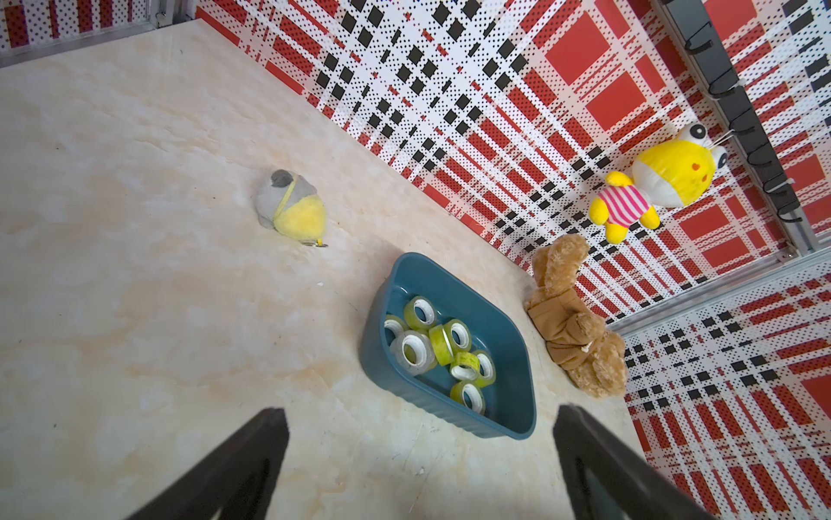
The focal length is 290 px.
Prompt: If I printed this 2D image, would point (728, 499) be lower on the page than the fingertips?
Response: Yes.

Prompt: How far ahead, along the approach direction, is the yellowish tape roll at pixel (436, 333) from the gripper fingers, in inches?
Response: It's 9.5 inches.

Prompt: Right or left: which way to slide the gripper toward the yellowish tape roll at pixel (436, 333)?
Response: It's right for the yellowish tape roll at pixel (436, 333).

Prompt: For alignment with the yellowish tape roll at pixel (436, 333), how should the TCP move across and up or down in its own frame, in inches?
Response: To center the yellowish tape roll at pixel (436, 333) on the tool axis, the gripper moves 0.9 inches to the right and 6.8 inches down.

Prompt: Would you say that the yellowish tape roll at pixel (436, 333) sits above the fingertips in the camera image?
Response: Yes.

